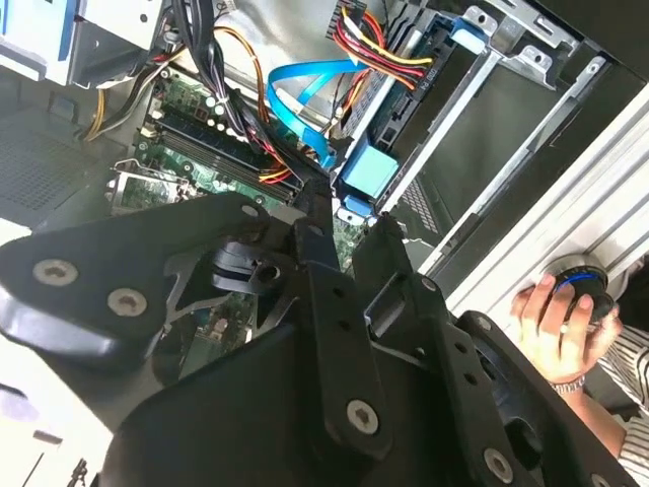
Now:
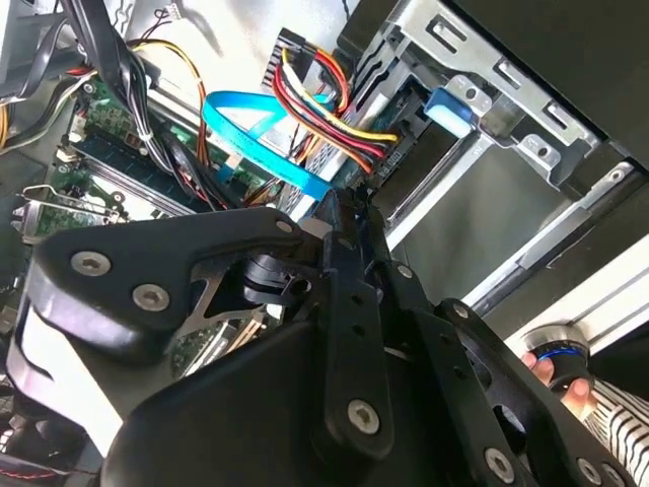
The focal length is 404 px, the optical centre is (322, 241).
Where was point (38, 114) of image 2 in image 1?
[122, 101]
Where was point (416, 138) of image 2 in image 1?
[446, 58]
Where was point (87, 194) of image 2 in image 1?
[162, 167]
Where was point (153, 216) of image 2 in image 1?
[217, 181]
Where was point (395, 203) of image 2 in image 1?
[431, 116]
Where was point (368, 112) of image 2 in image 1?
[407, 45]
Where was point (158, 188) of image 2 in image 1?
[225, 151]
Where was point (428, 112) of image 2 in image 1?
[453, 36]
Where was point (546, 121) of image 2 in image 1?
[537, 30]
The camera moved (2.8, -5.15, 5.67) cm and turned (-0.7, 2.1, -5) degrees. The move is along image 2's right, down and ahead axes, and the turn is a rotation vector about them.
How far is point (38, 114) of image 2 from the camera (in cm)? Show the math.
Match in image 1: (122, 101)
Lens distortion: small
Corrected for the turn = (122, 101) rotated by (0.7, -2.1, 5) degrees = (116, 75)
Shift in x = 116 - 38 = 78 px
Pixels from centre = 116 - 322 = -206 px
Depth = (focal length * move right - pixels from centre * move ahead) / shift = (404 * 2.8 - (-206) * 5.67) / 78 = (1131.2 - (-1168.02)) / 78 = 2299.22 / 78 = 29.5 cm
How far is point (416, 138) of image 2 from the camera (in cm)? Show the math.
Match in image 1: (446, 58)
Lens distortion: small
Corrected for the turn = (446, 58) rotated by (0.7, -2.1, 5) degrees = (446, 65)
Shift in y = 65 - 138 = -73 px
Pixels from centre = 65 - 241 = -176 px
Depth = (focal length * move down - pixels from centre * move ahead) / shift = (404 * (-5.15) - (-176) * 5.67) / (-73) = (-2080.6 - (-997.92)) / (-73) = -1082.68 / (-73) = 14.8 cm
